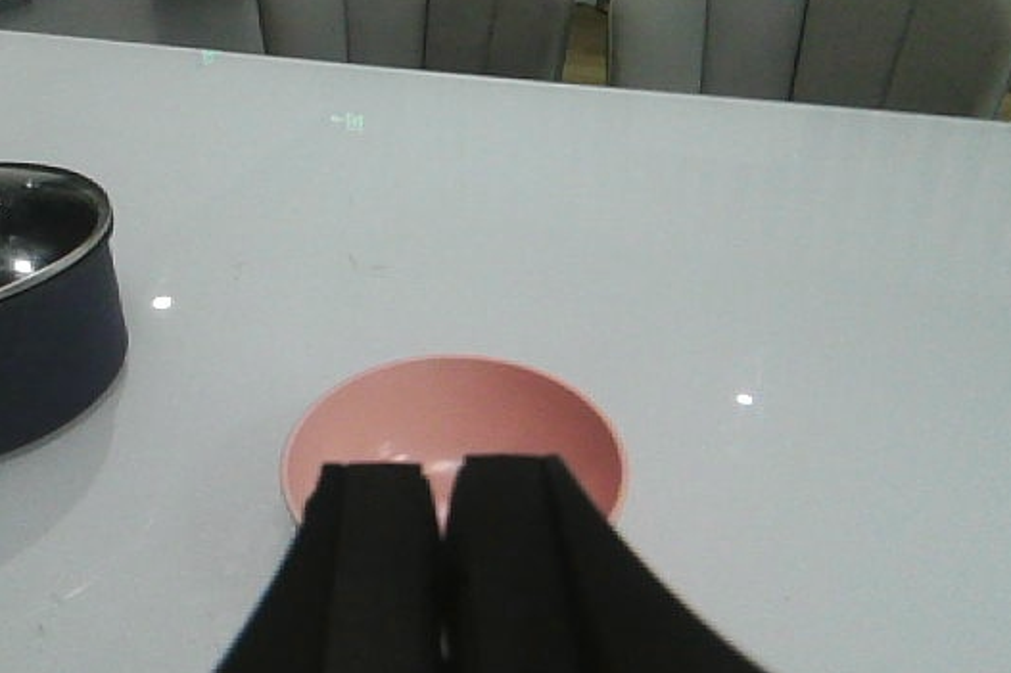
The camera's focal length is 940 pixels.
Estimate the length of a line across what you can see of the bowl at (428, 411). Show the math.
Physical size ≈ 13.0 cm
Edge pixels: (288, 440), (618, 440)
Size in the image = 618 - 288 = 330 px
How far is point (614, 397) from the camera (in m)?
0.493
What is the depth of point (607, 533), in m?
0.094
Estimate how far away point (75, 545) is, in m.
0.408
